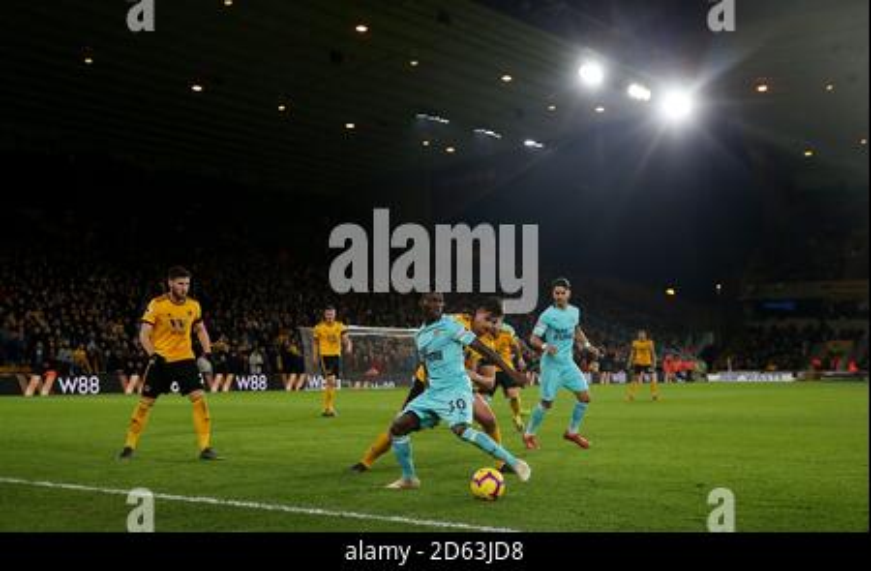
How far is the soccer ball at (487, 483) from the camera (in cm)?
914.8
